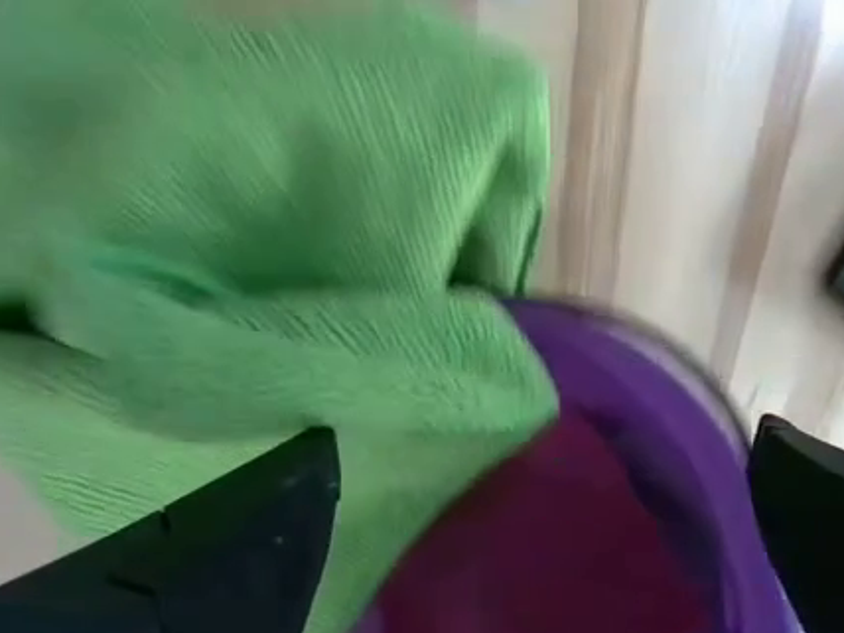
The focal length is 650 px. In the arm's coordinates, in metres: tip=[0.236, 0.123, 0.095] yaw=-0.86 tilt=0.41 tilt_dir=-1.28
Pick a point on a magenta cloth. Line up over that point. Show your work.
Magenta cloth: pixel (539, 562)
Going straight down, the gripper lands at: (492, 373)
Gap right in the picture ≈ 0.015 m
Gap up in the picture ≈ -0.065 m
Picture right, in the arm's axes = (cos(yaw), sin(yaw)) = (cos(-0.86), sin(-0.86)) = (0.652, -0.758)
Picture up, in the arm's axes = (-sin(yaw), cos(yaw)) = (0.758, 0.652)
Move = gap right * picture right + gap up * picture up = 0.015 * (0.652, -0.758) + (-0.065) * (0.758, 0.652) = (-0.039, -0.054) m
Target = tip + move = (0.236, 0.123) + (-0.039, -0.054) = (0.197, 0.069) m
Length of the move = sqrt((-0.039)^2 + (-0.054)^2) = 0.067 m
Lined up before the move (within 0.02 m)? 0.067 >= 0.02, so no
